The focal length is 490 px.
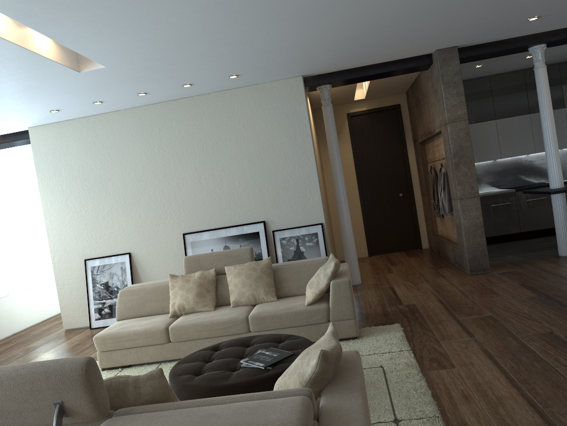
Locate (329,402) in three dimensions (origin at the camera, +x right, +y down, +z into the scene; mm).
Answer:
(182, 753, 1956)

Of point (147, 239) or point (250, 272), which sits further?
point (147, 239)

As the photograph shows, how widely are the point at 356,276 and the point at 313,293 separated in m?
2.62

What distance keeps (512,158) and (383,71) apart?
3973 mm

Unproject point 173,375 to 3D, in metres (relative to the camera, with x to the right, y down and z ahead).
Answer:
(-0.74, 1.10, 3.31)

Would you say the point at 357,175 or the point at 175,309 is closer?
the point at 175,309

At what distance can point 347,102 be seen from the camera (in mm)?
9401

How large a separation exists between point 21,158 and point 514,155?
29.5 feet

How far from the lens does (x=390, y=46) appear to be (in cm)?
591

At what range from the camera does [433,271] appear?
716 centimetres

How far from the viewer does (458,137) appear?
644 cm

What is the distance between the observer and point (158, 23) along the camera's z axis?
13.3 ft

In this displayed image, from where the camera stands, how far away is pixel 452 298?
549cm

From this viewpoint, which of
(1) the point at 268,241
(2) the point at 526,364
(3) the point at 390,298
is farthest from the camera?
(1) the point at 268,241

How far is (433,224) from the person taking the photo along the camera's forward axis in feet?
29.1

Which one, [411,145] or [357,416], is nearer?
[357,416]

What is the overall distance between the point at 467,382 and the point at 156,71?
4303mm

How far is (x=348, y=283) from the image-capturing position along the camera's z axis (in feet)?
14.7

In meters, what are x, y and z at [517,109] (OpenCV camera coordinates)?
(4.23, -1.87, 8.88)

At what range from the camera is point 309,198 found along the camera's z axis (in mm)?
6699

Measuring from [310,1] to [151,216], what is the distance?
3976 millimetres

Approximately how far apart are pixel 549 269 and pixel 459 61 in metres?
3.04

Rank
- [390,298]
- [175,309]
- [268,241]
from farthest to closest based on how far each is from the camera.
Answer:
[268,241]
[390,298]
[175,309]
